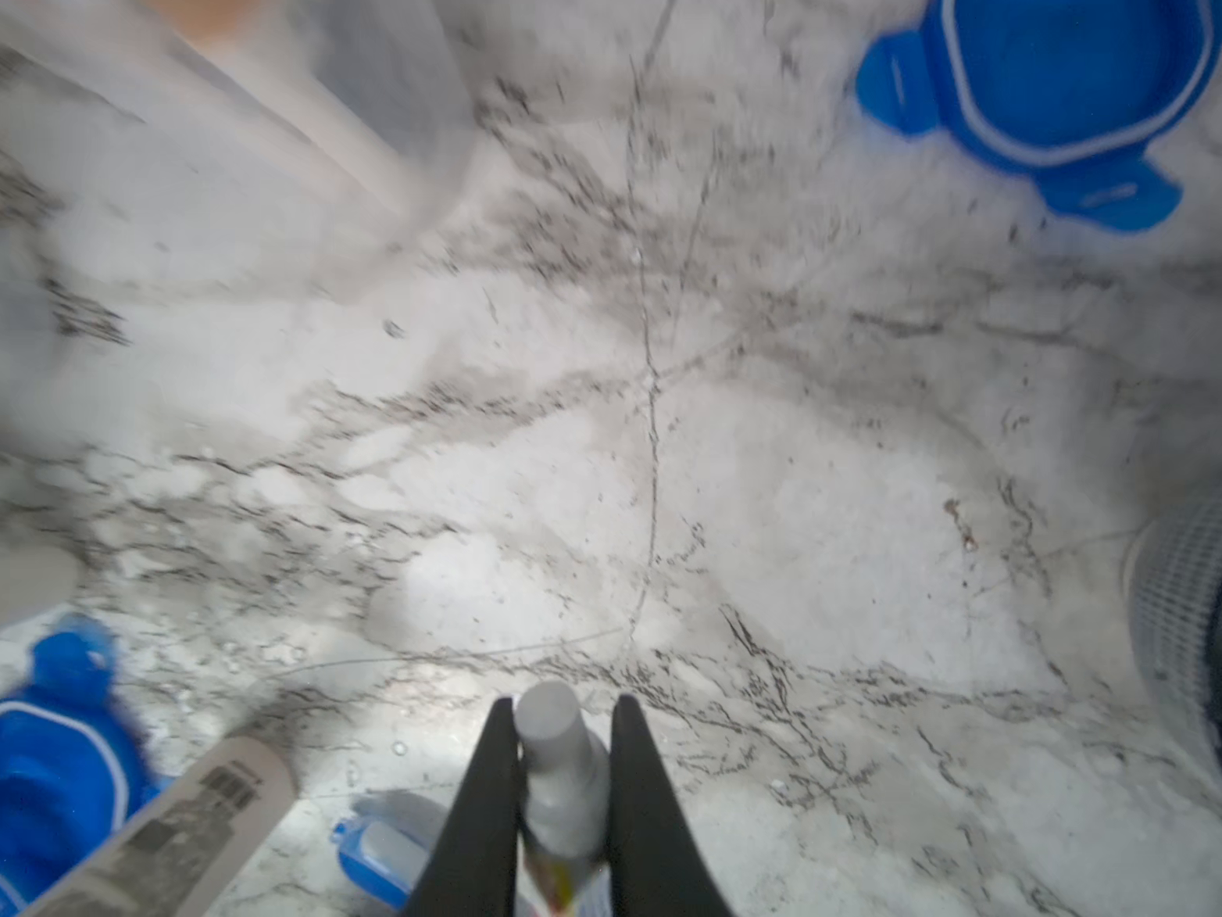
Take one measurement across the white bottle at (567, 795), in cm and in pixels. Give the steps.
Physical size ≈ 1.2 cm
Opposite edges: (524, 799), (609, 792)
Size in the image = √((609 - 524)² + (799 - 792)²) = 85 px
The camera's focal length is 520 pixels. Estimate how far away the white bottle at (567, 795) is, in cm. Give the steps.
Depth = focal length × physical size / size in the image = 520 × 1.2 / 85 = 7.3 cm
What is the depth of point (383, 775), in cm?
21.3
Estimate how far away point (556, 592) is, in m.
0.203
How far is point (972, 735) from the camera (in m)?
0.192
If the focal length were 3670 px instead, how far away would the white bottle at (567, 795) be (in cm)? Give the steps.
Depth = focal length × physical size / size in the image = 3670 × 1.2 / 85 = 51.8 cm
